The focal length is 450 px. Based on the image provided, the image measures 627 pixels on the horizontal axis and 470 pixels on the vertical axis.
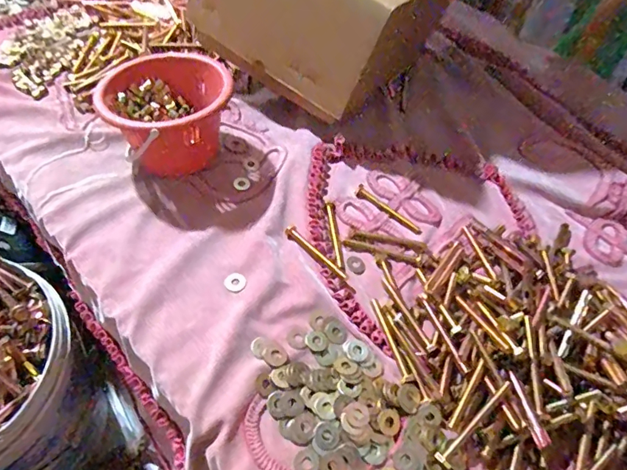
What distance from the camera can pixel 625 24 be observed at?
0.902 m

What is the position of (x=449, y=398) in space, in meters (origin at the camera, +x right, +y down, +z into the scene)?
(0.143, 0.173, 0.487)

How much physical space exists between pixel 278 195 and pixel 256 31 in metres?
0.256

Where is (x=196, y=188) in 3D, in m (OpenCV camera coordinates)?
(-0.166, -0.066, 0.622)

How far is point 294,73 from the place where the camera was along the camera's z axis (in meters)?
0.703

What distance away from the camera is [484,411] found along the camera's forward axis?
460mm

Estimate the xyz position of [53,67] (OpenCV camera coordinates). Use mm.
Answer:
(-436, -281, 719)

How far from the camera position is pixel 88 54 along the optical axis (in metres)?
0.753

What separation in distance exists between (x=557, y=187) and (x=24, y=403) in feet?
2.623

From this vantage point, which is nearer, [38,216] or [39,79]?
[38,216]

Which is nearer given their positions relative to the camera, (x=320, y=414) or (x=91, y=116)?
(x=320, y=414)

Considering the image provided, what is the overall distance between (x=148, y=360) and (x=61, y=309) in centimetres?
24.7

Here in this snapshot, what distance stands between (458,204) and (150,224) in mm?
435

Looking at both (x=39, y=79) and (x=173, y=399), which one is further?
(x=39, y=79)

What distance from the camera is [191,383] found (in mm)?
459

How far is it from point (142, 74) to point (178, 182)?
6.52 inches

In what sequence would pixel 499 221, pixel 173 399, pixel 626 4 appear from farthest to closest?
pixel 626 4, pixel 499 221, pixel 173 399

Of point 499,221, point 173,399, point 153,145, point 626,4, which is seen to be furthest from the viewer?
point 626,4

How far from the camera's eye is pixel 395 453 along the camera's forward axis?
0.452 meters

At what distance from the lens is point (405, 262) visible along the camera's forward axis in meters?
0.590

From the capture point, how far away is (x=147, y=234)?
1.841ft

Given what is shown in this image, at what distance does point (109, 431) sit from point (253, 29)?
0.731m

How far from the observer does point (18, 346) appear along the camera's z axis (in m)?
0.547
